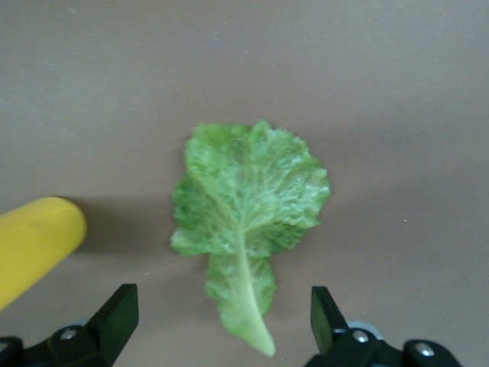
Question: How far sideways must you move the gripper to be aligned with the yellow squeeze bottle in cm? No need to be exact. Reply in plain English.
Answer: Looks like 12 cm left.

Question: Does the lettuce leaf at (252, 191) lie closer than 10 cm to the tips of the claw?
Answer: Yes

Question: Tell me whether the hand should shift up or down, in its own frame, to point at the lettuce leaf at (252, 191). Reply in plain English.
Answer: Go up.

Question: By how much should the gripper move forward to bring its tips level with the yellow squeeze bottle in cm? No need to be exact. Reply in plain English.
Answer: Estimated 3 cm.

